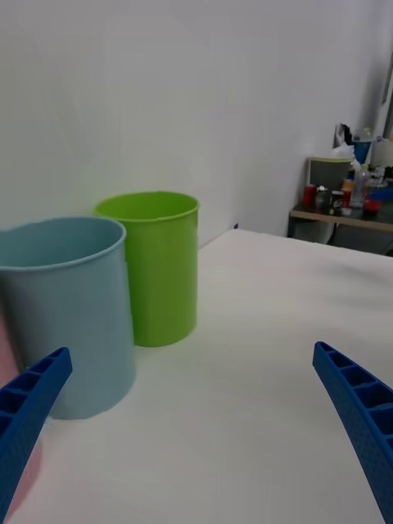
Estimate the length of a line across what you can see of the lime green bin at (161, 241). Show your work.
Physical size ≈ 26.2 cm
Opposite edges: (142, 192), (186, 335)
Size in pixels = √((186 - 142)² + (335 - 192)²) = 150 px
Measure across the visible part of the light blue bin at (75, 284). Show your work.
Physical size ≈ 26.4 cm
Opposite edges: (60, 219), (74, 417)
Size in pixels = √((74 - 60)² + (417 - 219)²) = 198 px
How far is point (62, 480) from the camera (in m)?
0.34
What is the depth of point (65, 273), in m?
0.32
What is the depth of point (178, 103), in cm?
66.8
